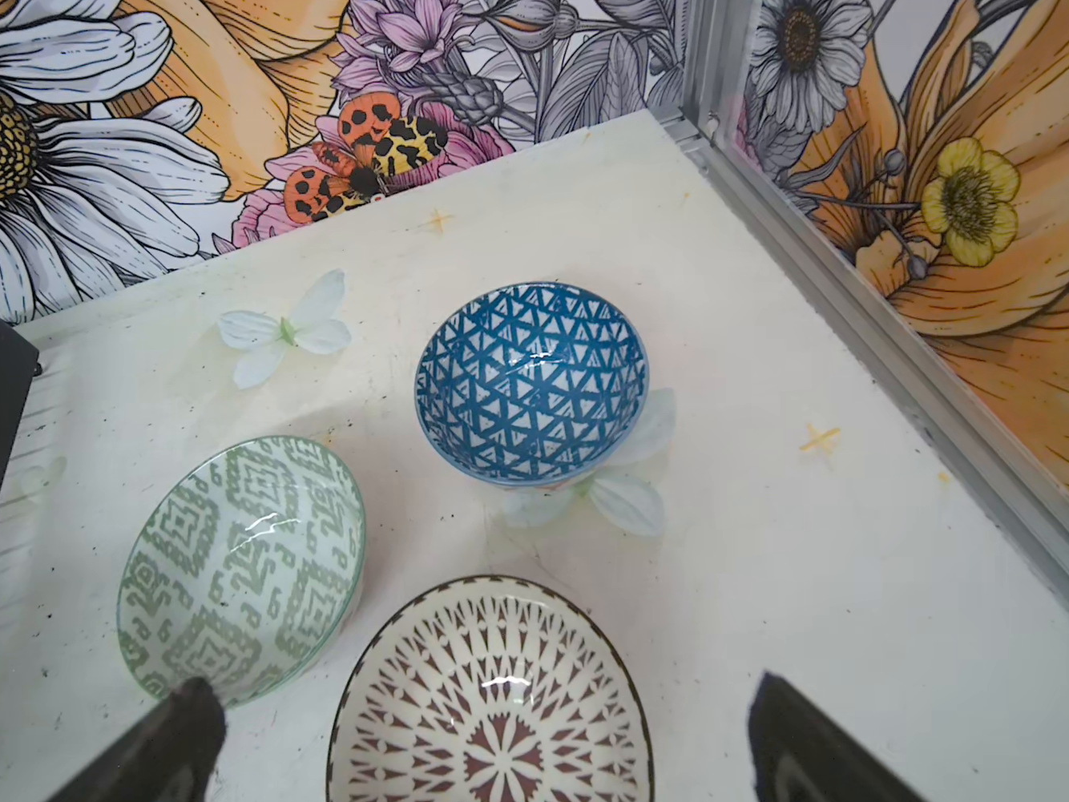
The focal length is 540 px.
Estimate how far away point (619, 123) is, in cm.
47.3
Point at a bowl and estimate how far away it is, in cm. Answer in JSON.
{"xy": [530, 372], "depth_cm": 32.1}
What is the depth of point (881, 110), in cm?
34.3
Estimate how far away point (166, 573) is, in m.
0.27
